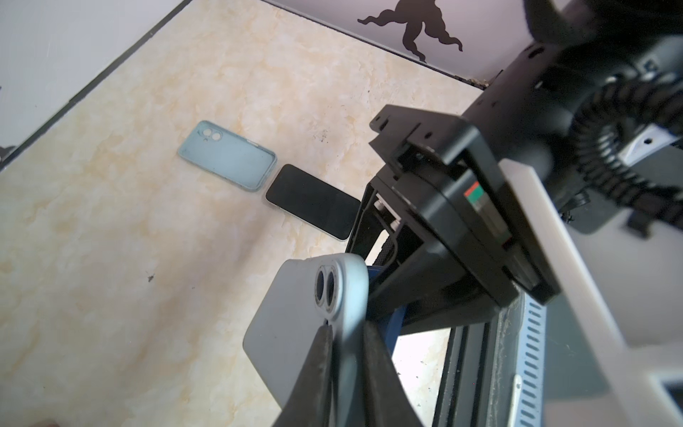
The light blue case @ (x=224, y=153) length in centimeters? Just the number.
15.4

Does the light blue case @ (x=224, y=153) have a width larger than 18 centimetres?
no

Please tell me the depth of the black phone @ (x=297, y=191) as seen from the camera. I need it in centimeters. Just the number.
38.6

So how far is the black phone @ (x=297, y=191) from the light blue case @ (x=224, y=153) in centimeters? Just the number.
14.3

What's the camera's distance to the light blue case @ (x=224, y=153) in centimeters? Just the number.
40.4

